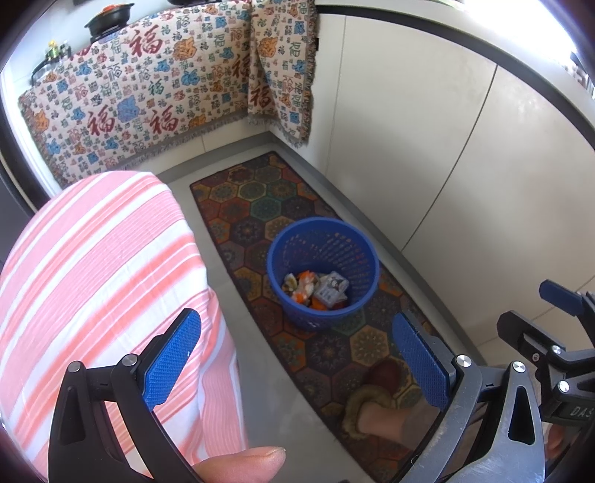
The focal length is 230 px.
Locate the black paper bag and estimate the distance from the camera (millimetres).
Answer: black paper bag not visible
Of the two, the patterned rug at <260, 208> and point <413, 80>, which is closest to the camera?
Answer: point <413, 80>
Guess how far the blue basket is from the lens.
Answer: 524 mm
